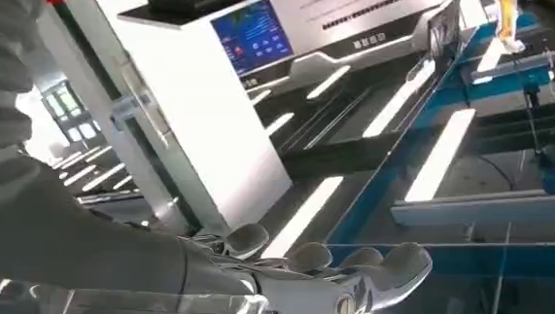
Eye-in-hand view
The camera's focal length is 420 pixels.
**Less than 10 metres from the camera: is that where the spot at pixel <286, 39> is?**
yes

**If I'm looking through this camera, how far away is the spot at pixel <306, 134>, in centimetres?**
approx. 651.5 centimetres

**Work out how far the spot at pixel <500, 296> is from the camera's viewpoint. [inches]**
approx. 86.7 inches

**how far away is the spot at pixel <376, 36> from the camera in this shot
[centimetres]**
approx. 762.0 centimetres

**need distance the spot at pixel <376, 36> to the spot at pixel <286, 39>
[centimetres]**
approx. 174.3 centimetres

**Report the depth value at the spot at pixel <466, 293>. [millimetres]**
approx. 2244 millimetres

